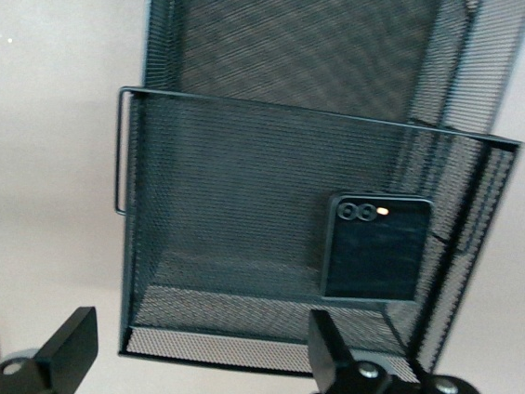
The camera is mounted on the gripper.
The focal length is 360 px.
Prompt: Can the hand, opened 20 cm, get around the phone at (x=377, y=232)? (Y/N)
Response: Y

Prompt: What is the distance between the camera and the phone at (x=377, y=232)? Reply in plain English.
Response: The camera is separated from the phone at (x=377, y=232) by 25.5 cm.

